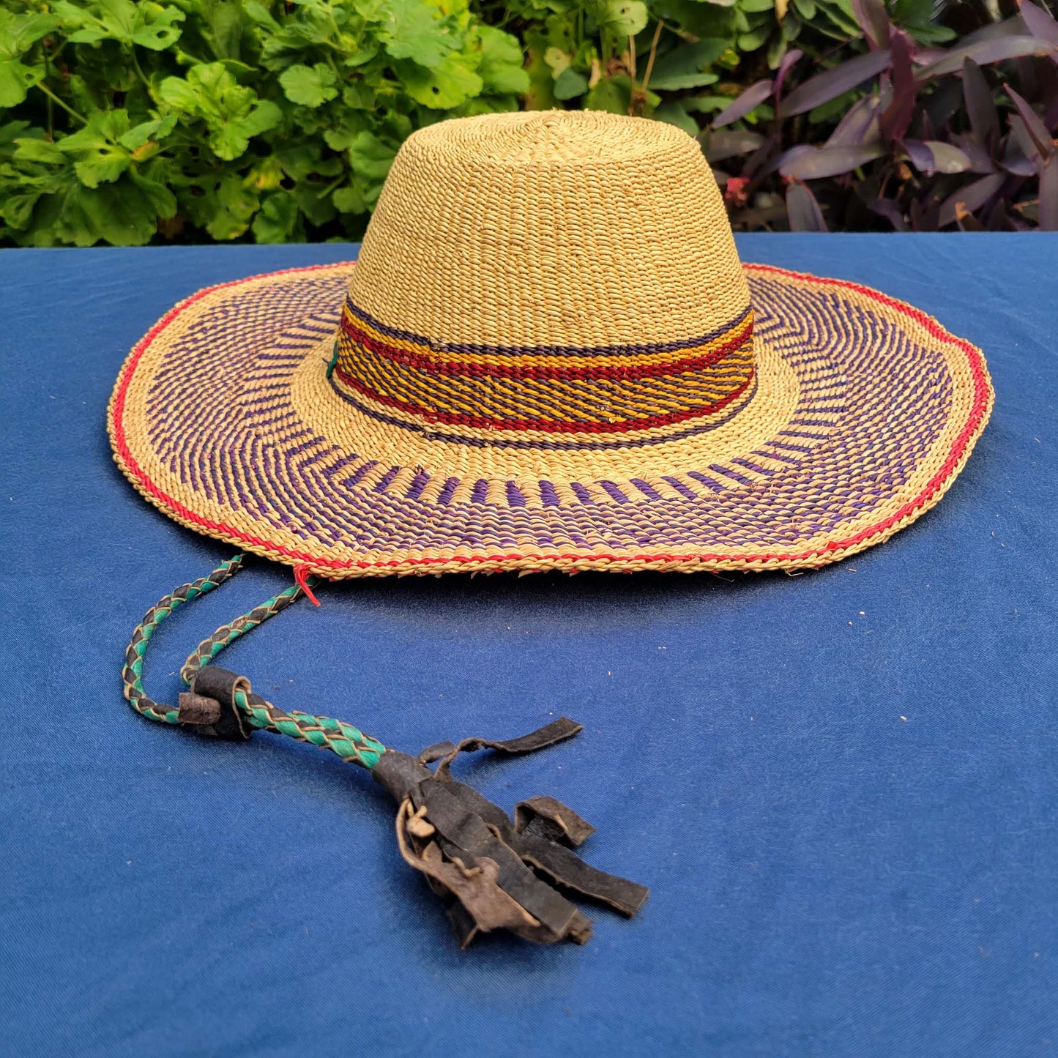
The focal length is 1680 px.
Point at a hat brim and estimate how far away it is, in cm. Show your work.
Position in the image: (520, 511)
Opposite edges: (114, 447), (971, 447)
Apparent span = 971 - 114 = 857 px
Physical span ≈ 40.0 cm
Distance from the camera = focal length · physical span / apparent span = 1680 · 40.0 / 857 = 78.4 cm
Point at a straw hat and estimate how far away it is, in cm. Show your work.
Position in the image: (547, 378)
Opposite edges: (116, 390), (985, 378)
Apparent span = √((985 - 116)² + (390 - 378)²) = 869 px
Physical span ≈ 39.9 cm
Distance from the camera = focal length · physical span / apparent span = 1680 · 39.9 / 869 = 77.1 cm
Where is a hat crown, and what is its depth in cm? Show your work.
Position in the image: (547, 280)
Opposite edges: (351, 285), (744, 276)
Apparent span = √((744 - 351)² + (285 - 276)²) = 393 px
Physical span ≈ 17.9 cm
Distance from the camera = focal length · physical span / apparent span = 1680 · 17.9 / 393 = 76.5 cm
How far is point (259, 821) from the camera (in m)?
0.64
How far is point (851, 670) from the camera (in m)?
0.70
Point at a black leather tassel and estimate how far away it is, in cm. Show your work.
Position in the image: (498, 846)
Opposite edges: (380, 760), (632, 914)
Apparent span = √((632 - 380)² + (914 - 760)²) = 295 px
Physical span ≈ 10.8 cm
Distance from the camera = focal length · physical span / apparent span = 1680 · 10.8 / 295 = 61.5 cm
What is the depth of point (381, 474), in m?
0.78
